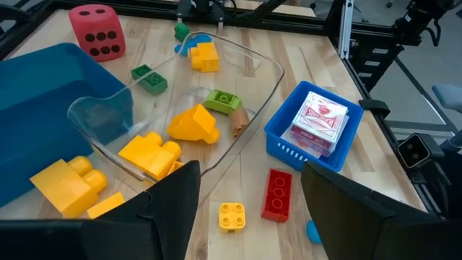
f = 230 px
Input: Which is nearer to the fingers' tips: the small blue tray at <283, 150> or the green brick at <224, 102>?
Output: The small blue tray.
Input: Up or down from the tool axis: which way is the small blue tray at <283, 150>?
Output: Down.
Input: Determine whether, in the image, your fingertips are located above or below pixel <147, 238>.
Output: Above.
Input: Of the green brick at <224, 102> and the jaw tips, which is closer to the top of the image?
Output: The green brick at <224, 102>.
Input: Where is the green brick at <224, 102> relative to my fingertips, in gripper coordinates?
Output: Left by 2.6 cm; down by 3.3 cm; forward by 30.0 cm.
